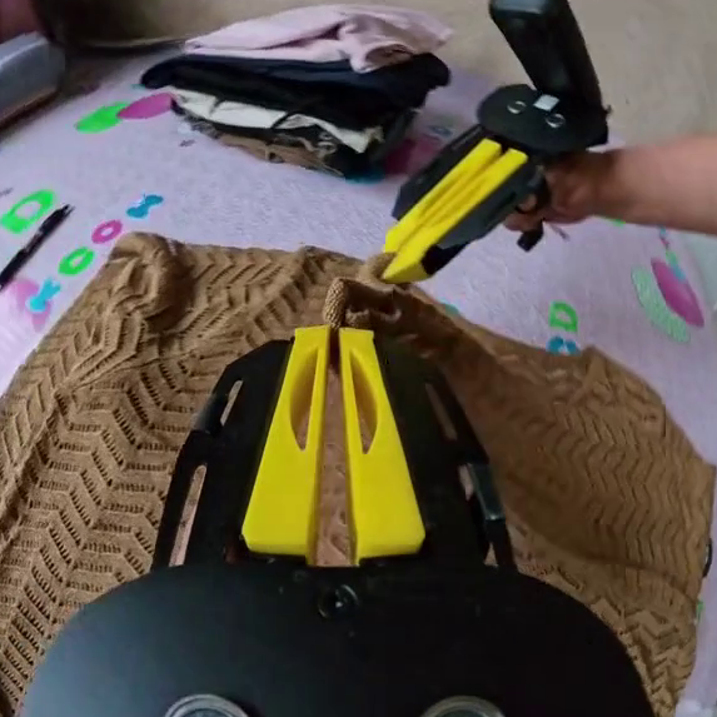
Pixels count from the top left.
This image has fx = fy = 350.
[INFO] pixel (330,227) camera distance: 0.401 metres
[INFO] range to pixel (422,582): 0.051 metres
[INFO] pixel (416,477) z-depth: 0.076 metres
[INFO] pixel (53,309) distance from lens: 0.286 metres
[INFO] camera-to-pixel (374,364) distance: 0.107 metres
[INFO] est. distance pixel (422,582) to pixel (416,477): 0.027 metres
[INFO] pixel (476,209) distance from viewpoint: 0.156 metres
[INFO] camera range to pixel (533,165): 0.151 metres
